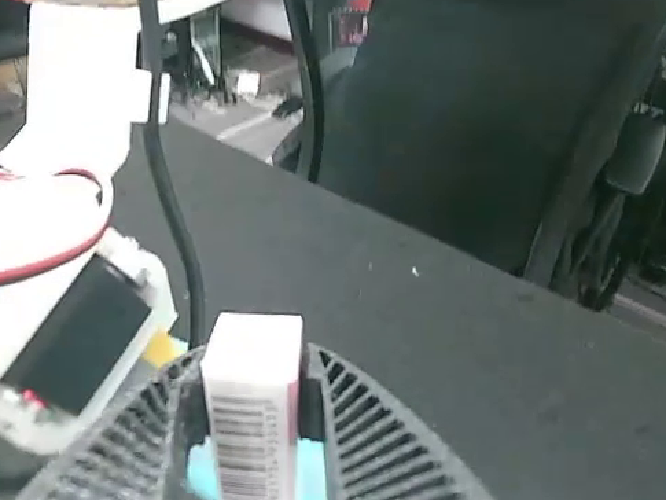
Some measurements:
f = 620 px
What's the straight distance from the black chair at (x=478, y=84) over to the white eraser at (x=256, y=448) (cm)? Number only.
56.8

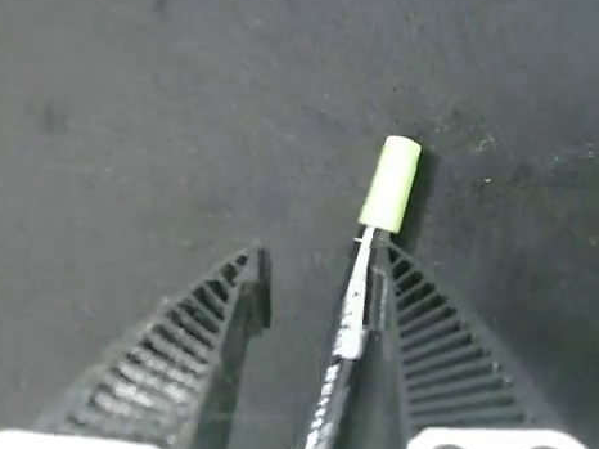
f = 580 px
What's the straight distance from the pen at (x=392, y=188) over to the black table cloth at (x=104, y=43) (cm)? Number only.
11.9

